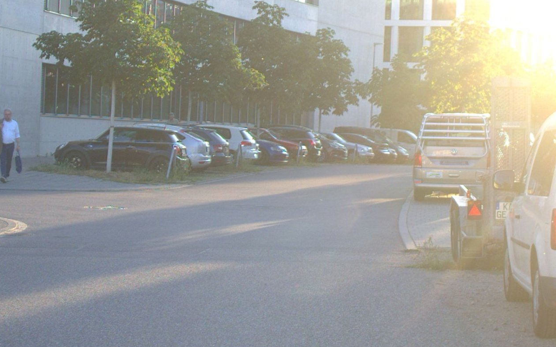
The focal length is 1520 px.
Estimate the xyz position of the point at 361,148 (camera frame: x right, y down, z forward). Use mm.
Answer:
(4009, -1181, 73027)

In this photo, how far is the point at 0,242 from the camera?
21.4 metres

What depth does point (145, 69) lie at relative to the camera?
41395 millimetres

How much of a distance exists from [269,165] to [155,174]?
10.7 m

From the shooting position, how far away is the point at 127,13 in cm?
4078

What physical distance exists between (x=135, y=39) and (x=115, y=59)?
759 millimetres

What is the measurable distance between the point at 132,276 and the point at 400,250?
17.4 ft

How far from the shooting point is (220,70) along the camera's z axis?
50.4 metres

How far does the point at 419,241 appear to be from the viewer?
22.5 m

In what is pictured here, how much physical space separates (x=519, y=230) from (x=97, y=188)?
76.0 ft

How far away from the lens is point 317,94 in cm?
7117

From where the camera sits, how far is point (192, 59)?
136 ft

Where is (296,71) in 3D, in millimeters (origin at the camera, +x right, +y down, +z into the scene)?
(731, -4050, 60540)

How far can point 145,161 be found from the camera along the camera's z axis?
4276 centimetres

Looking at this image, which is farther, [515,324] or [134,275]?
[134,275]

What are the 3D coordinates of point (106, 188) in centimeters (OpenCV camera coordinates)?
(-415, 38, 3665)

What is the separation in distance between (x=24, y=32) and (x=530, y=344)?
126ft

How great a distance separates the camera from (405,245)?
21938mm

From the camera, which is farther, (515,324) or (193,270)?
(193,270)

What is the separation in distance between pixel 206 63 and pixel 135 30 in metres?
10.1
